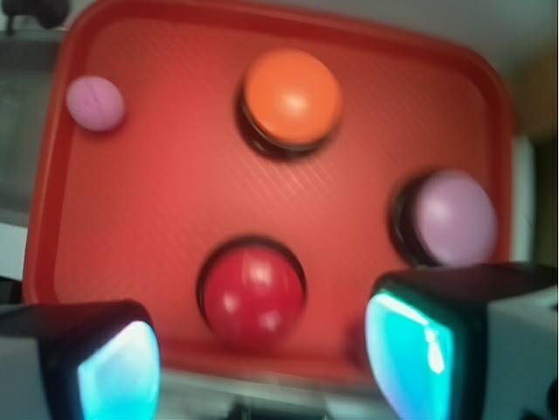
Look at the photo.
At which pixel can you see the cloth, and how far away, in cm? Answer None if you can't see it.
None
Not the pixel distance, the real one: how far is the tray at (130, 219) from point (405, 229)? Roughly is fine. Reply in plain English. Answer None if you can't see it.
About 23 cm, straight-line.
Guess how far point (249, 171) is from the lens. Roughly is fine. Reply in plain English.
Somewhere near 24 cm.
